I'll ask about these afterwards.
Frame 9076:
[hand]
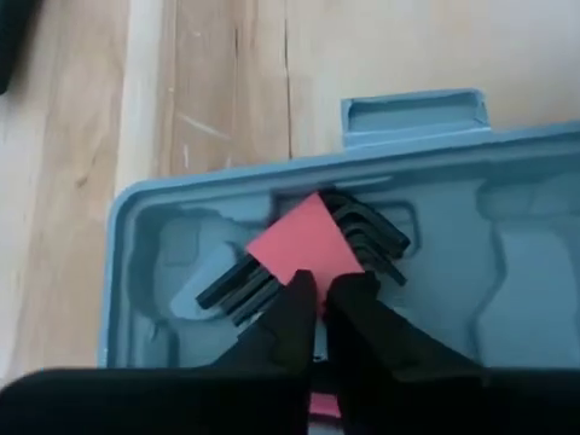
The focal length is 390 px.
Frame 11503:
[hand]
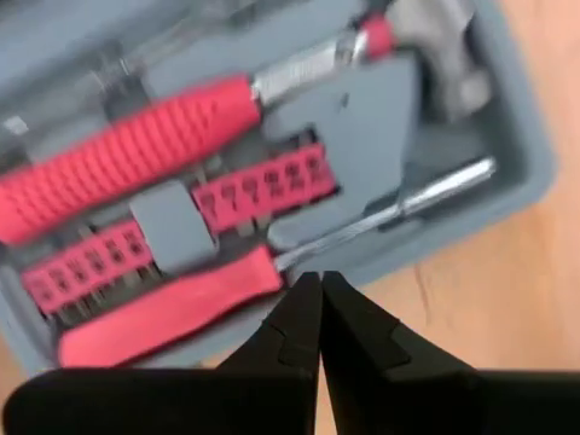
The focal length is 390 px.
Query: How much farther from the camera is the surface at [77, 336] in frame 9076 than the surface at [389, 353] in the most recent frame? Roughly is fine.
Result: 3 in
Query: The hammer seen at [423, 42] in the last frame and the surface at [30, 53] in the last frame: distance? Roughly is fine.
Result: 5 in
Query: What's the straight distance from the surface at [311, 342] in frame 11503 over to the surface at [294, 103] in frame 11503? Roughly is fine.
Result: 4 in
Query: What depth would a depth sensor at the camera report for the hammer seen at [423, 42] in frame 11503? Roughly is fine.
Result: 5 in
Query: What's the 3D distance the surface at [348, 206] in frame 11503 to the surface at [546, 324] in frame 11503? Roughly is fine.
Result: 4 in
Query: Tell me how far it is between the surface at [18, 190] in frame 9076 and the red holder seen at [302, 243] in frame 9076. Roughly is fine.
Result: 5 in
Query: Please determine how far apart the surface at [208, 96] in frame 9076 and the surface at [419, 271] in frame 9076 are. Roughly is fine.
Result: 4 in
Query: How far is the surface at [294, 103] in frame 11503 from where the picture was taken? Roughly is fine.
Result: 5 in
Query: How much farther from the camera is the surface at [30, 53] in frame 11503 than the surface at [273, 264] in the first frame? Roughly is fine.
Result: 1 in
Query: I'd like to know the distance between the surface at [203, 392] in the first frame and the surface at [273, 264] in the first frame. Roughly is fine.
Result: 3 in
